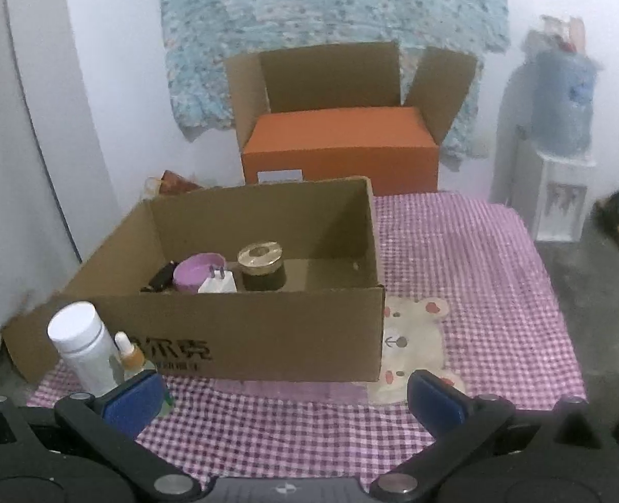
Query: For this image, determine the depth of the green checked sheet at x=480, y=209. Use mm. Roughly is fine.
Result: I can't find the green checked sheet in this picture.
Query: Not the pixel distance, the real one: how far is the spot at pixel x=455, y=94 from the spot at pixel x=140, y=360? Use mm. Roughly is fine.
Result: 719 millimeters
Query: Estimate how far from the lens the gold lid is. Use mm. Roughly is fine.
Result: 422 millimeters
Query: Find a blue patterned fabric. Give the pixel, then the depth in mm.
Result: x=331, y=9, 1164 millimeters
Query: Identify the one closer to the camera: the spot at pixel x=474, y=135 or the orange box at x=341, y=150.
Result: The orange box at x=341, y=150
